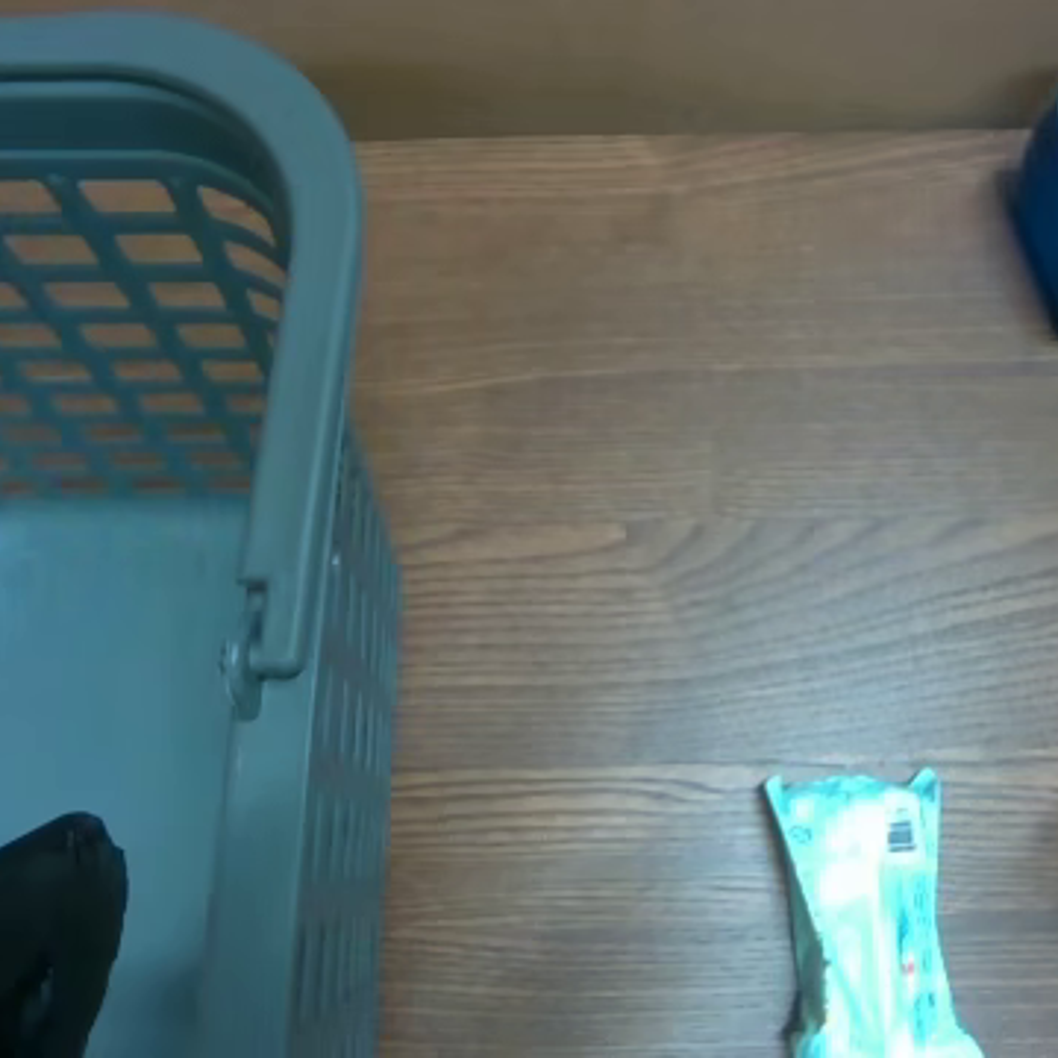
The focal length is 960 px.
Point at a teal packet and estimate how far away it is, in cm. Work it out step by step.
Location: (856, 824)
Edges: (791, 926), (937, 911)
Apparent size = √((937 - 791)² + (926 - 911)²) = 147 px
True size ≈ 6.3 cm
Distance from the camera = focal length × true size / apparent size = 960 × 6.3 / 147 = 41.1 cm
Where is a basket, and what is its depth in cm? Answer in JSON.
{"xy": [42, 571], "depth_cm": 47.8}
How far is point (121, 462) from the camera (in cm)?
44.9
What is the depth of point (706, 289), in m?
0.55
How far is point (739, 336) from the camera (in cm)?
53.4
